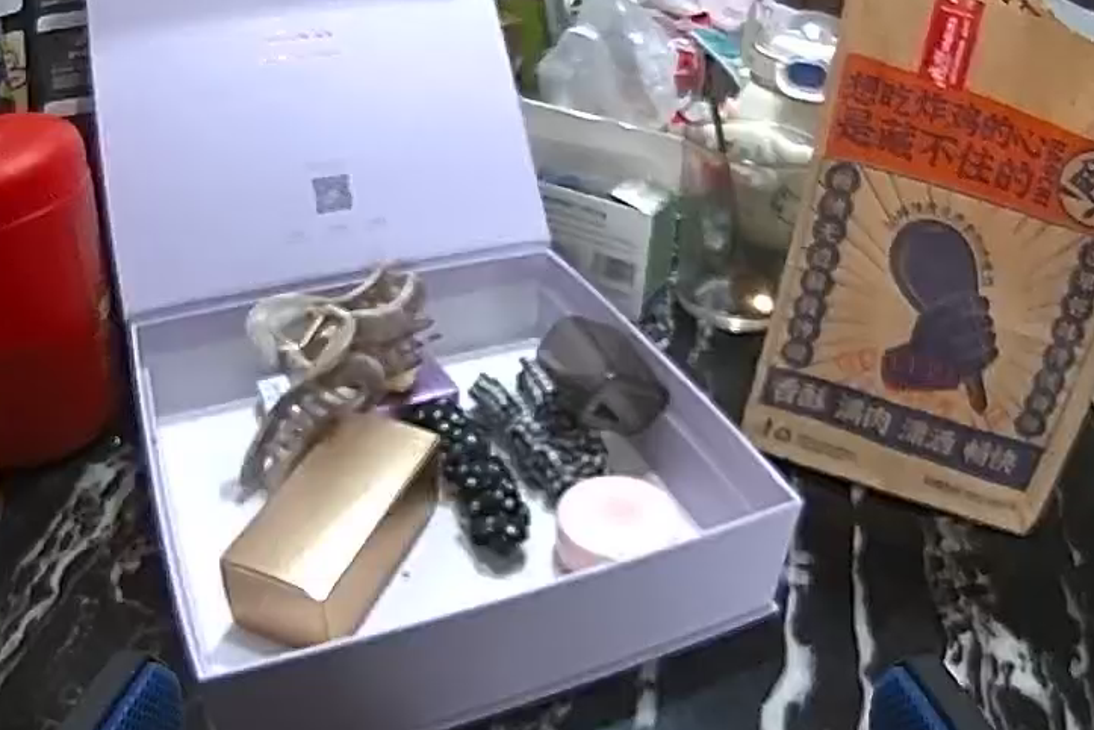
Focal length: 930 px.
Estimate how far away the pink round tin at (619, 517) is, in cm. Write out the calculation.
Real span ≈ 5.2 cm
Opposite edges: (556, 531), (679, 504)
Span in pixels = sqrt((679 - 556)^2 + (531 - 504)^2) = 126 px
Distance = focal length * real span / span in pixels = 930 * 5.2 / 126 = 38.4 cm
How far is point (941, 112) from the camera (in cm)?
33.3
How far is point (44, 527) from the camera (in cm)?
37.8
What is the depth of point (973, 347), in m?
0.37
